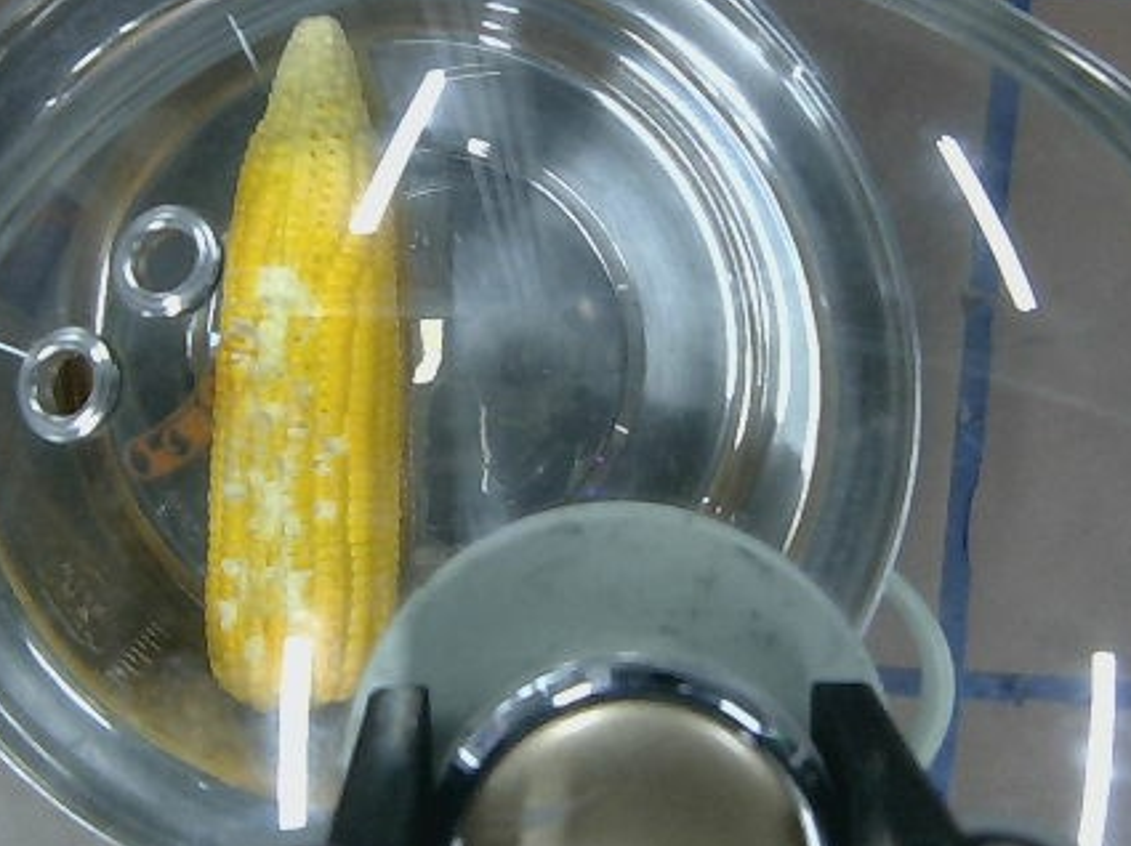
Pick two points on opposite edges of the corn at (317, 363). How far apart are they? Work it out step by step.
Actual size ~ 4.1 cm
Opposite edges: (217, 360), (401, 367)
Apparent size = sqrt((401 - 217)**2 + (367 - 360)**2) = 184 px
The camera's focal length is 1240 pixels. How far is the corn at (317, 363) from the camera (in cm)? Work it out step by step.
Depth = focal length * actual size / apparent size = 1240 * 4.1 / 184 = 27.6 cm
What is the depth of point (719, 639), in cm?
14.9
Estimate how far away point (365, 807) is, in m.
0.126
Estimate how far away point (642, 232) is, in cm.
28.5
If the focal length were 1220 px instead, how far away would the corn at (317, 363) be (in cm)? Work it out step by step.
Depth = focal length * actual size / apparent size = 1220 * 4.1 / 184 = 27.2 cm
